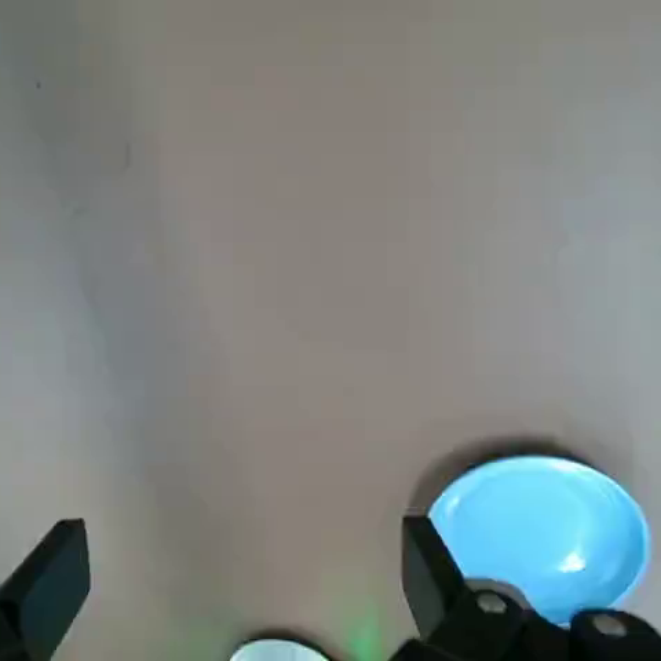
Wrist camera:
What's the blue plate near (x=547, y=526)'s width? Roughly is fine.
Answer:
0.19 m
